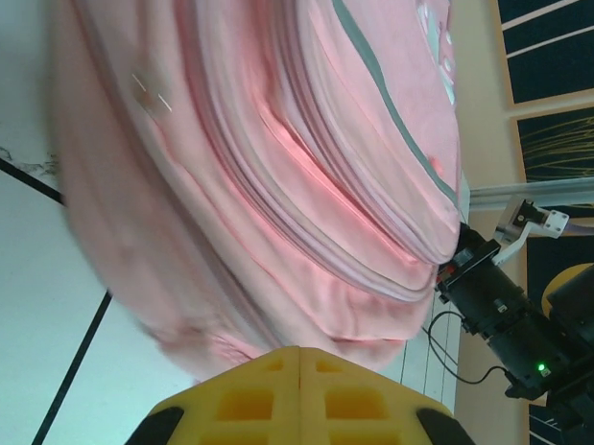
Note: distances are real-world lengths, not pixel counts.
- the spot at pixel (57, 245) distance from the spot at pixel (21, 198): 2 centimetres
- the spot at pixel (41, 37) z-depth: 16 centimetres
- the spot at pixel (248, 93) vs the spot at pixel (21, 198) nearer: the spot at pixel (248, 93)
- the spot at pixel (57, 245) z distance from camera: 16 centimetres
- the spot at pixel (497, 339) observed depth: 35 centimetres
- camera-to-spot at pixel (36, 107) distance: 15 centimetres
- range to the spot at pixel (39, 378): 15 centimetres
